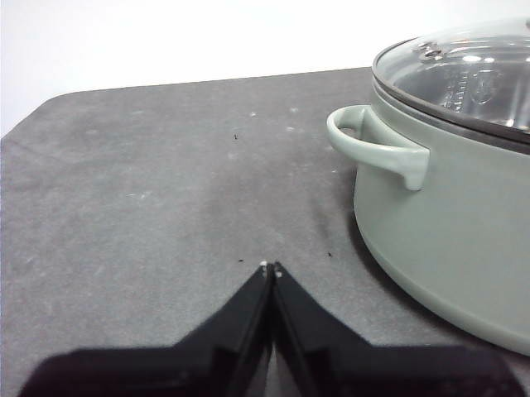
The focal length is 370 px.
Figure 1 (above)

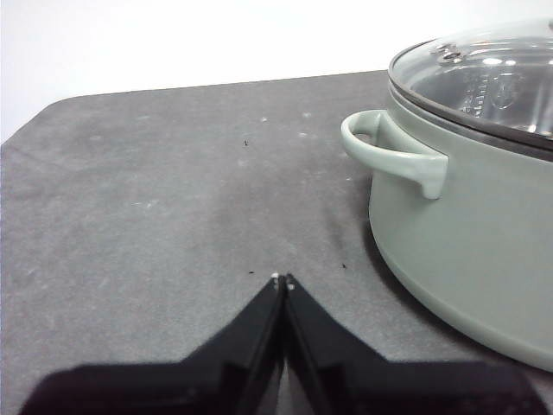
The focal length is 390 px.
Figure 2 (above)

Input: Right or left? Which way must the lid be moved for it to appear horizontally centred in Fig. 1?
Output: left
